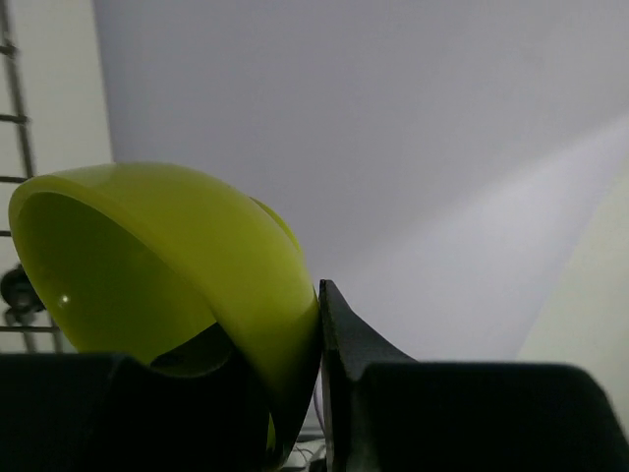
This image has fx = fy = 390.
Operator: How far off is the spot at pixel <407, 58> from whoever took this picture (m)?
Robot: 0.561 m
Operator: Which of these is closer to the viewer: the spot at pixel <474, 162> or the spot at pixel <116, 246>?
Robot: the spot at pixel <116, 246>
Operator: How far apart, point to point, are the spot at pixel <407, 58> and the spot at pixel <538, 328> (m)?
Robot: 0.748 m
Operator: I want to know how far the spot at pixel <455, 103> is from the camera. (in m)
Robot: 0.600 m
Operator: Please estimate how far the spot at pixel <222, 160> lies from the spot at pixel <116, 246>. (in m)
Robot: 0.464 m
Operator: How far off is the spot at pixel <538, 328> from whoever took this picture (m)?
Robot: 0.944 m
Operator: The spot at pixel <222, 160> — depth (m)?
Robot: 0.594 m
